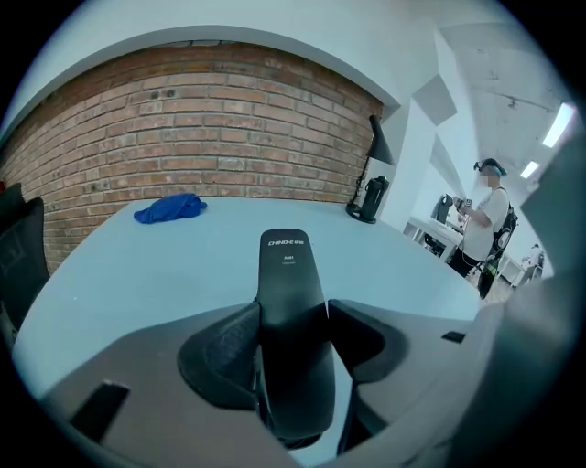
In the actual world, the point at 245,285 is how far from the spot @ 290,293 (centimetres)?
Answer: The point at 245,285 and the spot @ 290,293 sit about 14.8cm from each other.
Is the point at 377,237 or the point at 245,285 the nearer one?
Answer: Between the point at 245,285 and the point at 377,237, the nearer to the camera turns out to be the point at 245,285.
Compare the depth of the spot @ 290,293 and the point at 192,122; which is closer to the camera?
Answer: Of the spot @ 290,293 and the point at 192,122, the shallower in depth is the spot @ 290,293.
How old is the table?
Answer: I can't tell the table's age from the photo.
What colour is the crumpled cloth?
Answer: Blue
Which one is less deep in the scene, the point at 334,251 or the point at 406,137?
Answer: Out of the point at 334,251 and the point at 406,137, closest to the camera is the point at 334,251.
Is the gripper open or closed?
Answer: Closed around an object
